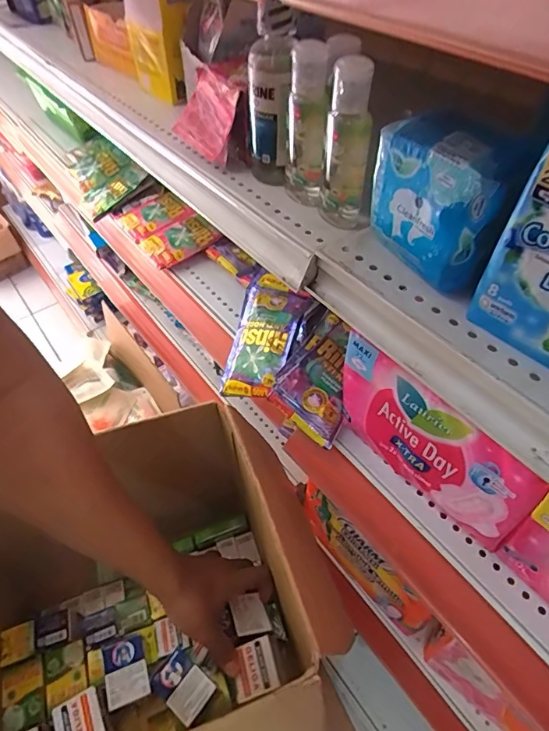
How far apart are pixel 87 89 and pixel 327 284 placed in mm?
436

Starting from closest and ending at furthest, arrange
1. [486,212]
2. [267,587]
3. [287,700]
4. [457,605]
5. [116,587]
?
[486,212], [287,700], [457,605], [267,587], [116,587]

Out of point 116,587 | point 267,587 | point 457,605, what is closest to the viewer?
point 457,605

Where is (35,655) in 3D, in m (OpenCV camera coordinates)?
(-0.264, 0.320, 0.488)

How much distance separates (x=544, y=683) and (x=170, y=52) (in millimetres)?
628

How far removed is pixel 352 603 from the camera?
1.904 ft

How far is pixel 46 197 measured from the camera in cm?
122.0

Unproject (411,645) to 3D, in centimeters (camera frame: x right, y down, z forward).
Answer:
(16.7, 34.3, 54.1)

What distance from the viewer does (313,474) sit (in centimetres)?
42.6

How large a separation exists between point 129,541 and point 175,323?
1.586 feet

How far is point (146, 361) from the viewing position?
0.784 m

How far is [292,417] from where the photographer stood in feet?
1.315

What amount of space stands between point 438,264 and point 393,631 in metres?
0.496

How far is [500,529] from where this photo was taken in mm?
309

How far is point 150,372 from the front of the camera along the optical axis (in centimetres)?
78.7

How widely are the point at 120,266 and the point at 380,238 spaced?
681mm

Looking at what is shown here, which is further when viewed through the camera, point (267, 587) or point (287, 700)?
point (267, 587)

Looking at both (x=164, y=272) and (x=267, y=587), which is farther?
(x=164, y=272)

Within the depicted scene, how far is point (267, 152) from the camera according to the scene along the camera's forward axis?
349 mm

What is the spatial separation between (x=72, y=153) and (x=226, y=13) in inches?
19.89

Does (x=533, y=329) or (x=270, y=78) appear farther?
(x=270, y=78)

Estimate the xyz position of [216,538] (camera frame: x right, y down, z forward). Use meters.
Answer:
(-0.079, 0.235, 0.599)

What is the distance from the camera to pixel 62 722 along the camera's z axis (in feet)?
1.331
